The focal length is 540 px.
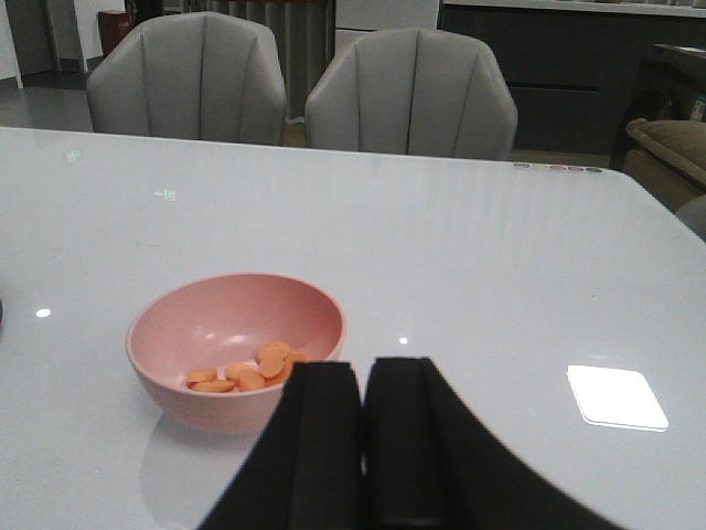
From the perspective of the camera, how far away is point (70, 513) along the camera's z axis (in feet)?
0.948

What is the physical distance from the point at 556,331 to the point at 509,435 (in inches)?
5.55

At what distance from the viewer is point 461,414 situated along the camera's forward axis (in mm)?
93

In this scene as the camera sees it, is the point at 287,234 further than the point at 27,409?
Yes

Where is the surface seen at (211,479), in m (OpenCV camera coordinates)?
(-0.079, 0.130, 0.312)

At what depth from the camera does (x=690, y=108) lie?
168.9 centimetres

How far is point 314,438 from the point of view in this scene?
89 millimetres

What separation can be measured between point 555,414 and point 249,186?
50.4 cm

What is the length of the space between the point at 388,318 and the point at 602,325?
18.6cm

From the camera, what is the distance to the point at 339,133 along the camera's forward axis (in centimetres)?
128.7

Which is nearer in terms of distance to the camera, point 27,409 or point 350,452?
point 350,452

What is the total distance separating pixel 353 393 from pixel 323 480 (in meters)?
0.024

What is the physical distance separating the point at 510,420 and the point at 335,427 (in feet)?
1.000

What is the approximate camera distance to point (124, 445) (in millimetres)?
332

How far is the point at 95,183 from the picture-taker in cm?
72.1

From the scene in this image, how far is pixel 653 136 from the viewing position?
1.516 meters

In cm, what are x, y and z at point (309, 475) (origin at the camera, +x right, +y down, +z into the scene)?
(-0.6, 3.3, 8.1)

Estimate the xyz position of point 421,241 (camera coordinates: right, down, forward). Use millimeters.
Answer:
(81, -12, 609)

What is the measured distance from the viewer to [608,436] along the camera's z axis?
0.356 m

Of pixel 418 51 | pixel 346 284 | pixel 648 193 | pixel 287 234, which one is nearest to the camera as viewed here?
pixel 346 284

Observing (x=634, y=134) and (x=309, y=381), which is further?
(x=634, y=134)

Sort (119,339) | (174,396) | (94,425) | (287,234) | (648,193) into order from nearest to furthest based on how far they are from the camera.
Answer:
(174,396) < (94,425) < (119,339) < (287,234) < (648,193)

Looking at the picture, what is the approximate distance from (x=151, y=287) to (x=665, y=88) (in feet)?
6.348
